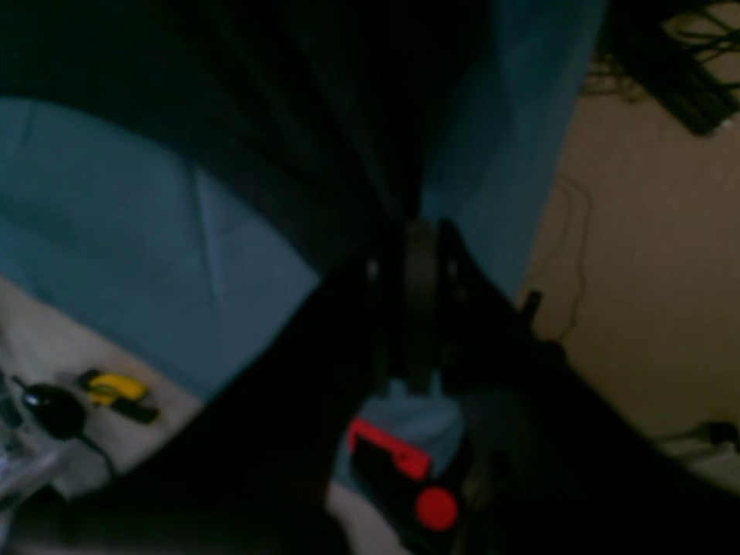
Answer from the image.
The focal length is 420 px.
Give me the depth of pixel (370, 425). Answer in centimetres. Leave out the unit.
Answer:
27.6
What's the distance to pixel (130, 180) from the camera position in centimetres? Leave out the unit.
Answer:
29.2
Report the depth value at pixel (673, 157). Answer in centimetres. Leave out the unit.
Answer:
70.1
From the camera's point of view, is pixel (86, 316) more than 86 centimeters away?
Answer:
No.
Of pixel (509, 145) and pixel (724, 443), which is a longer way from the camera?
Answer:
pixel (724, 443)
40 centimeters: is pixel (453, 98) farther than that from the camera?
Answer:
No.
